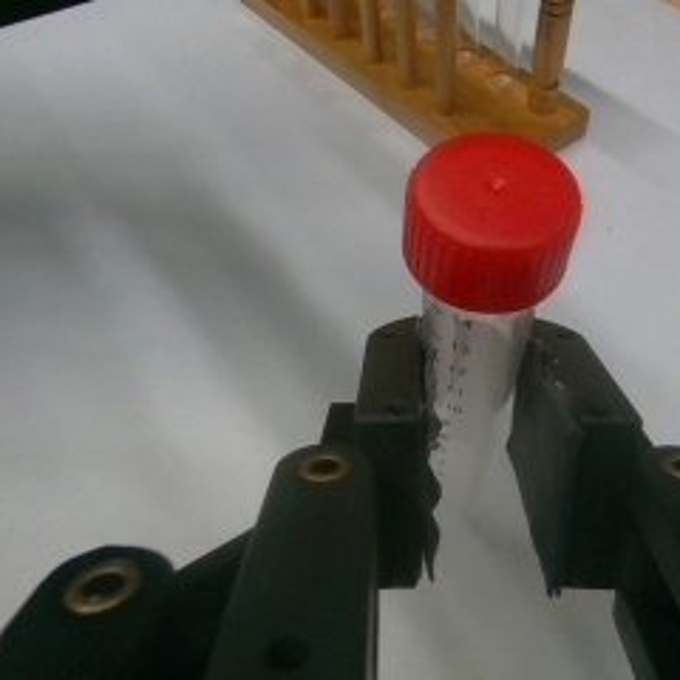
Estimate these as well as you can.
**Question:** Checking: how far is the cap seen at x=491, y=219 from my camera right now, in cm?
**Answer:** 5.6

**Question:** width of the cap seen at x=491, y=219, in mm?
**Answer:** 16

